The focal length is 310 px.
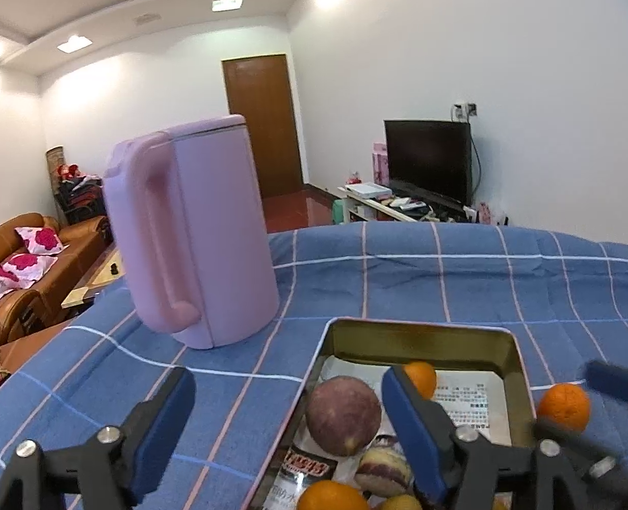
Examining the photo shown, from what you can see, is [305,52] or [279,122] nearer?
[305,52]

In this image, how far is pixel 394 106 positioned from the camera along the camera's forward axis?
2.063 m

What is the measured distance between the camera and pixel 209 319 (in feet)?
0.909

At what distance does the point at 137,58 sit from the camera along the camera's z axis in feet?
9.823

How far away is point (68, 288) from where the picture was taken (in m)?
1.730

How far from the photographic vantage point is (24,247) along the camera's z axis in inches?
70.94

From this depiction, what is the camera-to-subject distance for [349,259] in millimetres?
367

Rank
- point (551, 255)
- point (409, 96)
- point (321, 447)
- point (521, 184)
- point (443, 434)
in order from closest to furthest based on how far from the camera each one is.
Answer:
1. point (443, 434)
2. point (321, 447)
3. point (551, 255)
4. point (521, 184)
5. point (409, 96)

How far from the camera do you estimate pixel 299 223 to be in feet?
10.339

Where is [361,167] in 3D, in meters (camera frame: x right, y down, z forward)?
(0.444, -0.814, 2.807)

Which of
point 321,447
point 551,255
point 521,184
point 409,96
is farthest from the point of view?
point 409,96

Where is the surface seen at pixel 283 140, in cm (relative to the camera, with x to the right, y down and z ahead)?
(-39.0, -157.7, 407.7)

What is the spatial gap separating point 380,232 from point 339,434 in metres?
0.265

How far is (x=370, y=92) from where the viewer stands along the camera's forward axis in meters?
2.303

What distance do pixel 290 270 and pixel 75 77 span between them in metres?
4.578

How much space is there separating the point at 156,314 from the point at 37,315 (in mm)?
1884

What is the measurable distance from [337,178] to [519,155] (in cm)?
232.2

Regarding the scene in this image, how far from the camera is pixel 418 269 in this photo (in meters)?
0.340

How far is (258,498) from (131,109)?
434.2 centimetres

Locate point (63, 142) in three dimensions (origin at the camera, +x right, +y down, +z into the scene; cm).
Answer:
(-323.9, -163.7, 295.1)

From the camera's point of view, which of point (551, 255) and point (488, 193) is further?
point (488, 193)

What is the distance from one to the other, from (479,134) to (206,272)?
1643 millimetres
